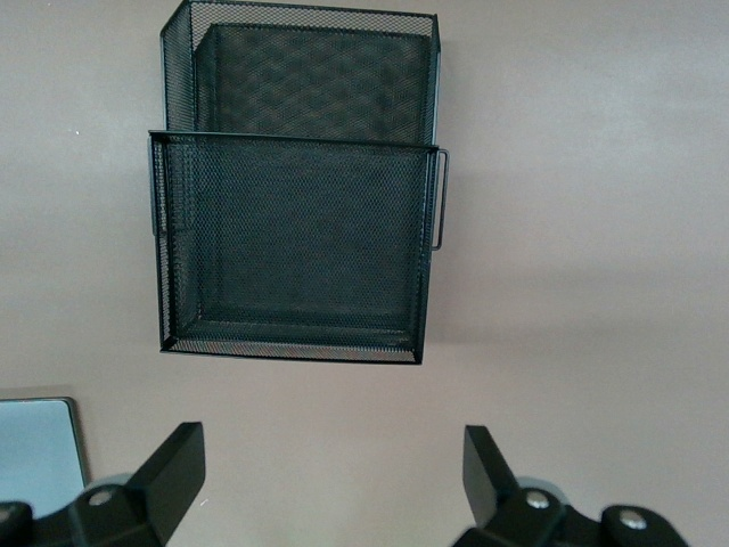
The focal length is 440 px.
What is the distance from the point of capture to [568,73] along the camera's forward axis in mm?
500

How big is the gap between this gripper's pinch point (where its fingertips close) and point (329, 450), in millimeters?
468

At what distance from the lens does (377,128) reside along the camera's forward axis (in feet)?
1.675

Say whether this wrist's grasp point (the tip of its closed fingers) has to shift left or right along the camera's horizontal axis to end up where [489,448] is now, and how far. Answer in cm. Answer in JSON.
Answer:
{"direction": "right", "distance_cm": 4.7}

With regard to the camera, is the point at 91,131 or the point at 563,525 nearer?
the point at 563,525

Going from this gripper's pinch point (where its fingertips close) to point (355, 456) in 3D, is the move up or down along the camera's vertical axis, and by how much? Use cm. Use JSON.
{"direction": "down", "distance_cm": 18.6}

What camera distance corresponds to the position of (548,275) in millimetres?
546

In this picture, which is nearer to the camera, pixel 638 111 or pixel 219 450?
pixel 638 111

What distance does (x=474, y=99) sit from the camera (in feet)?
1.659

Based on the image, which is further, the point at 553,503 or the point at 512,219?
the point at 512,219

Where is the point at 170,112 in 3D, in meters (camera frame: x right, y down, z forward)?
(-0.179, -0.148, 0.398)

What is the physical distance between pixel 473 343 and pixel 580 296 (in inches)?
5.74

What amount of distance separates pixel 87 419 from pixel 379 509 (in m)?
0.417

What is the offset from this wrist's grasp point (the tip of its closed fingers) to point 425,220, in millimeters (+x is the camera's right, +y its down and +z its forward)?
(63, -109, 236)

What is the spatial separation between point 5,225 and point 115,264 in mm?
139

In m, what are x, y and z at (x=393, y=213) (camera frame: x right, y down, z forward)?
(0.031, -0.072, 0.517)

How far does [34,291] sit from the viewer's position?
0.551m

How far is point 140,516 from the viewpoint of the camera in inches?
4.21

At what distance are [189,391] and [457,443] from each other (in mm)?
363

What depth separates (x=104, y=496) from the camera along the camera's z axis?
10.5 centimetres

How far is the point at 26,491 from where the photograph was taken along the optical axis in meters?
0.600

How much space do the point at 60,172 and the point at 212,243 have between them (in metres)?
0.207

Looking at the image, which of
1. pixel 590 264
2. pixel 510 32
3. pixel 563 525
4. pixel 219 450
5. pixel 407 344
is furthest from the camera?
pixel 219 450

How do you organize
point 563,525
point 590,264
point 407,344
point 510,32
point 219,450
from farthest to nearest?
point 219,450
point 590,264
point 510,32
point 407,344
point 563,525

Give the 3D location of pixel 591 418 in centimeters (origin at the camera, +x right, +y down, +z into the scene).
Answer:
(30.0, 19.2, 58.5)

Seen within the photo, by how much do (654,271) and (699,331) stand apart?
10.4cm

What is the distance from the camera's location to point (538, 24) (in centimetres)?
49.0
